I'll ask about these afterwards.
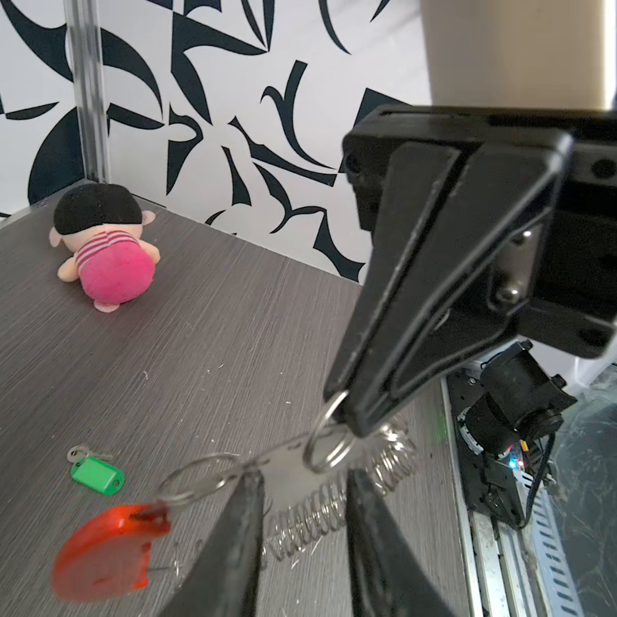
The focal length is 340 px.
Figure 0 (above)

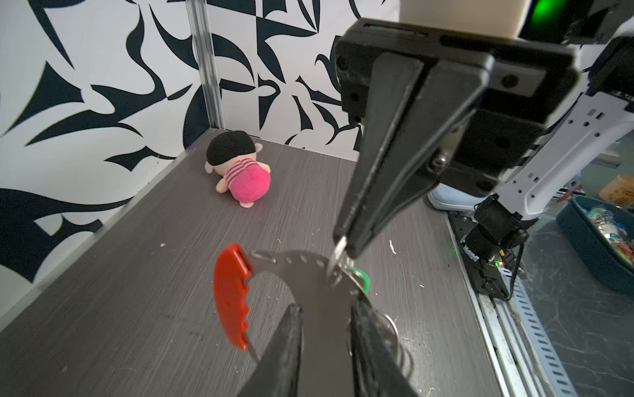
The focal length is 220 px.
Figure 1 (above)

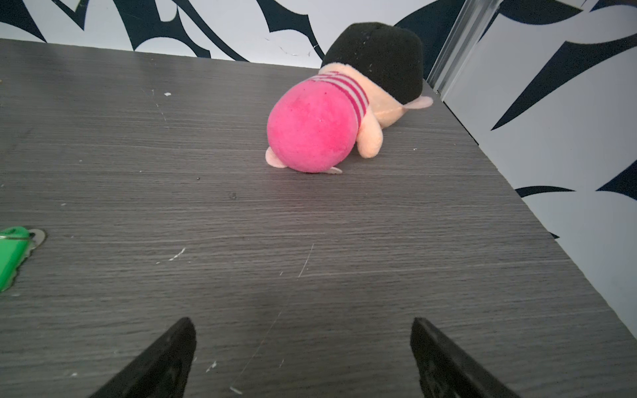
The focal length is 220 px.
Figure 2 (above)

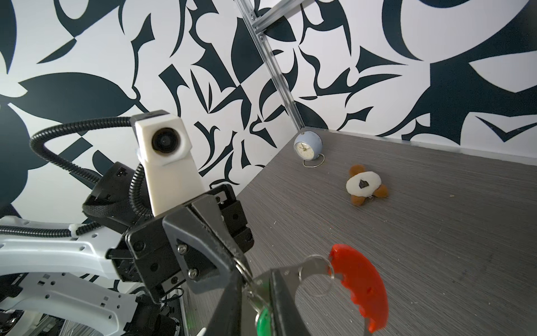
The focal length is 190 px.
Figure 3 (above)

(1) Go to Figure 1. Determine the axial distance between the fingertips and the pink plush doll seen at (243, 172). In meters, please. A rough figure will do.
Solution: ~0.39m.
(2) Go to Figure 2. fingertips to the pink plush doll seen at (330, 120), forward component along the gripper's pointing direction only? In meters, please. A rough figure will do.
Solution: ~0.12m.
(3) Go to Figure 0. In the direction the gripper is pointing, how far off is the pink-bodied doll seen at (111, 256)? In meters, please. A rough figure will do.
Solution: ~0.36m.
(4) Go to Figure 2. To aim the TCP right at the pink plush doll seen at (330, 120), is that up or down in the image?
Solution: Up.
